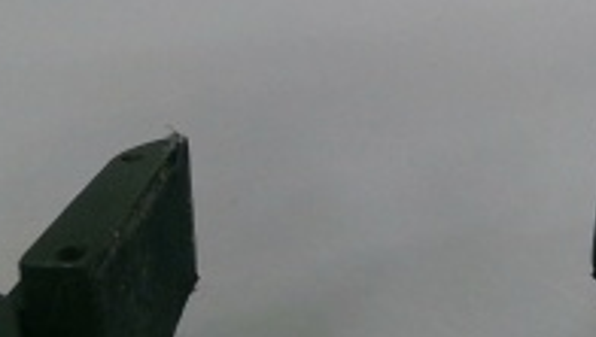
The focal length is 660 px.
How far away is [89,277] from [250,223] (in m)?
0.08

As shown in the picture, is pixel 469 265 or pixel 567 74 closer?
pixel 469 265

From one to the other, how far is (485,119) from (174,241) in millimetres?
106

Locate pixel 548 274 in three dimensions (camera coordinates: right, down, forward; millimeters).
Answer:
(57, 24, 147)

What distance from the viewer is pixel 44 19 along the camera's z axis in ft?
0.60

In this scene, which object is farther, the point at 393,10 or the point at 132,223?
the point at 393,10

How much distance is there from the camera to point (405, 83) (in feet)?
0.58

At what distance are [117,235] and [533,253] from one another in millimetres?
106

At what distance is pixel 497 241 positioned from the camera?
0.15 meters

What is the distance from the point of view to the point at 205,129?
166 mm

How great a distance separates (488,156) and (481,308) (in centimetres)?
4.1

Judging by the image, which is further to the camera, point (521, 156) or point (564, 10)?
point (564, 10)

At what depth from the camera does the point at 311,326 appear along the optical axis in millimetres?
139

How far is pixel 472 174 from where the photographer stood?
16.1 cm

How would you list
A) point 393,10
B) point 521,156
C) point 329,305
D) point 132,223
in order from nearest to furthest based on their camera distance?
point 132,223
point 329,305
point 521,156
point 393,10

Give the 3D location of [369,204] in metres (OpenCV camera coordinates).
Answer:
(0.017, 0.008, 0.155)

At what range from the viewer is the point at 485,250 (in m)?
0.15

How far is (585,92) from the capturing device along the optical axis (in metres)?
0.18

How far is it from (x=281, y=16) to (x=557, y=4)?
3.34 inches

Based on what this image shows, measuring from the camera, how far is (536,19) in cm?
19.2

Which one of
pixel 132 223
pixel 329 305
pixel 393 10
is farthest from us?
pixel 393 10

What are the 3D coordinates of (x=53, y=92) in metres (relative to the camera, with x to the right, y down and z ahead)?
(-0.062, -0.019, 0.170)
